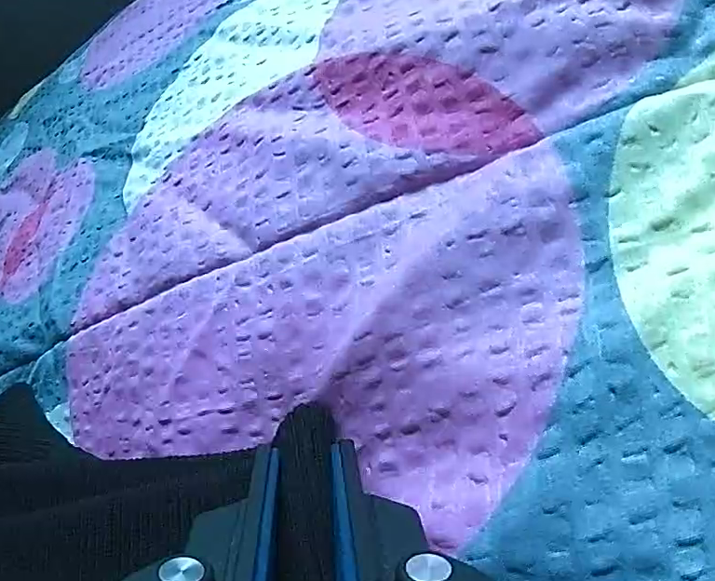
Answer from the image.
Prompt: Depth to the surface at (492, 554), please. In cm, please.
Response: 9.2 cm

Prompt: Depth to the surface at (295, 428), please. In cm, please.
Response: 12.0 cm

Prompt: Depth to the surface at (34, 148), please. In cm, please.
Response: 33.3 cm

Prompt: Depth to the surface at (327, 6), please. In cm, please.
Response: 19.5 cm

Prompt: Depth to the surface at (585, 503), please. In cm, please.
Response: 8.9 cm

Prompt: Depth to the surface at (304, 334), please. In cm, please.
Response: 13.1 cm

